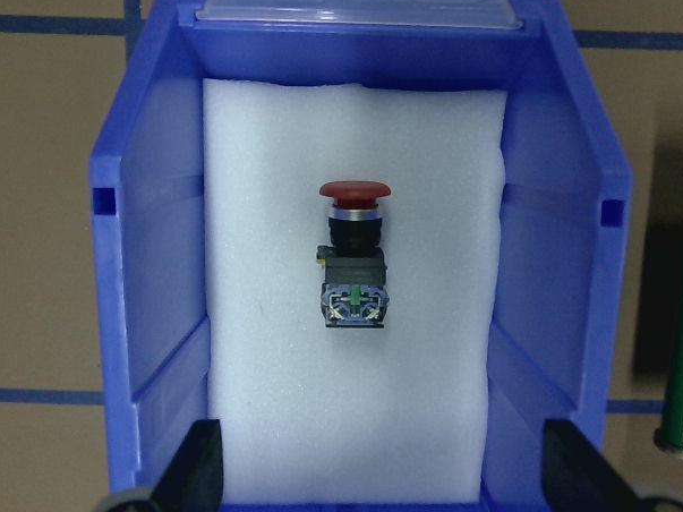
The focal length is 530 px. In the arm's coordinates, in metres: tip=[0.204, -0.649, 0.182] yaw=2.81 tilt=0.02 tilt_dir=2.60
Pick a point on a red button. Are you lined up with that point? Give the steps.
Red button: pixel (355, 195)
Spot straight below the gripper: (367, 321)
Error right in the image ≈ -0.005 m
Error up in the image ≈ 0.069 m
Image right, in the arm's axes = (cos(yaw), sin(yaw)) = (cos(2.81), sin(2.81)) = (-0.946, 0.326)
Image up, in the arm's axes = (-sin(yaw), cos(yaw)) = (-0.326, -0.946)
Move = error right × image right + error up × image up = -0.005 × (-0.946, 0.326) + 0.069 × (-0.326, -0.946) = (-0.018, -0.067) m
New position = tip + move = (0.204, -0.649) + (-0.018, -0.067) = (0.186, -0.716) m
Length of the move = √((-0.018)² + (-0.067)²) = 0.069 m
Lined up (within 0.02 m)? 0.069 ≥ 0.02, so no
